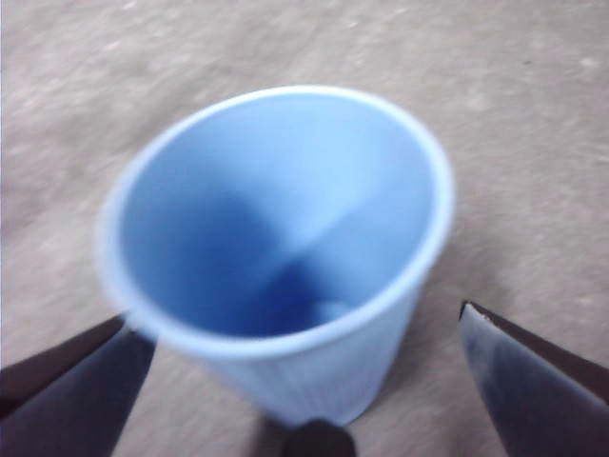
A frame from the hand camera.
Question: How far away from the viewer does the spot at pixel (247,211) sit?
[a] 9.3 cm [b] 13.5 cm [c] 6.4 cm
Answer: b

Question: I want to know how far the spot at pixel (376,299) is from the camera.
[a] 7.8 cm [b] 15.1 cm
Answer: a

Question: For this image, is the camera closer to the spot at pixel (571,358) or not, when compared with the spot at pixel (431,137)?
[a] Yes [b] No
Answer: a

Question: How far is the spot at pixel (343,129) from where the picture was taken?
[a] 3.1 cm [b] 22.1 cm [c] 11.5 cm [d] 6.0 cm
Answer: c

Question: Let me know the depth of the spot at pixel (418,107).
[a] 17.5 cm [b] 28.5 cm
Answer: b

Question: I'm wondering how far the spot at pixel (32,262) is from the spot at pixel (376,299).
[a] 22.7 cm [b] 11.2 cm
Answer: a

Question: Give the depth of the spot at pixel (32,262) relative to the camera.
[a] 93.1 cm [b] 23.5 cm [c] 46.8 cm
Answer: b

